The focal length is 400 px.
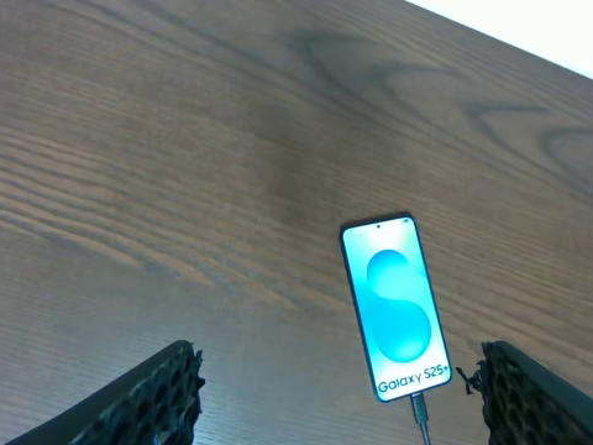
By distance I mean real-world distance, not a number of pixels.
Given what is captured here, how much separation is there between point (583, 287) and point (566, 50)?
0.27 meters

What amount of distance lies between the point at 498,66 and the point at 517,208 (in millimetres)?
166

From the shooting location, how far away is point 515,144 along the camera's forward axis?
0.42 meters

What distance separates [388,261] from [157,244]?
7.94 inches

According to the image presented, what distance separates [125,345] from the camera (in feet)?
1.09

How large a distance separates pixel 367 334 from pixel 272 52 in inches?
11.15

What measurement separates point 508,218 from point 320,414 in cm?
26.8

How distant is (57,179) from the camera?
350mm

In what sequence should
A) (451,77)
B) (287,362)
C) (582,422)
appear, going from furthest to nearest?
(451,77), (287,362), (582,422)

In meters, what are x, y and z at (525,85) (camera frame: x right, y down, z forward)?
(0.262, -0.157, 0.433)

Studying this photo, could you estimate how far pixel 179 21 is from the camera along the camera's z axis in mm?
392

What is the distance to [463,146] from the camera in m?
0.41

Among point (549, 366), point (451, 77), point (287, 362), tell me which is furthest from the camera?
point (451, 77)

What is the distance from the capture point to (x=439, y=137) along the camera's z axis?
1.328 feet

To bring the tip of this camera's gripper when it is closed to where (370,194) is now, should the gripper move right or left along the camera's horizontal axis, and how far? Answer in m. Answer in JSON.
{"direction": "right", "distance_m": 0.063}

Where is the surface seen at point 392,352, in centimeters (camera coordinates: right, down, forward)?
(8.5, 11.5, 34.8)

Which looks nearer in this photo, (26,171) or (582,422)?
(582,422)

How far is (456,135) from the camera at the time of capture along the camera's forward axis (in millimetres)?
408

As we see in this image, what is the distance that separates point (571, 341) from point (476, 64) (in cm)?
31.2

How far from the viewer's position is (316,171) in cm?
38.0

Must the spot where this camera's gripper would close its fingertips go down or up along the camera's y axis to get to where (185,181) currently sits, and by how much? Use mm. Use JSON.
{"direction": "up", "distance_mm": 70}

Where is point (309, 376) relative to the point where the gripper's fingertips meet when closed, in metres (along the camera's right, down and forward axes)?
(0.003, 0.098, 0.249)

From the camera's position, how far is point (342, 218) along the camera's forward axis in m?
0.38

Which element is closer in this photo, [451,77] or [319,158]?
[319,158]

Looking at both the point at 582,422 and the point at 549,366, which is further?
the point at 549,366

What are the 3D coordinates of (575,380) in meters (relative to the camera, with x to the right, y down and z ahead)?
(0.280, 0.159, 0.373)

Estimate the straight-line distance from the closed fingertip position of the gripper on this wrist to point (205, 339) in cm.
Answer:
26.6
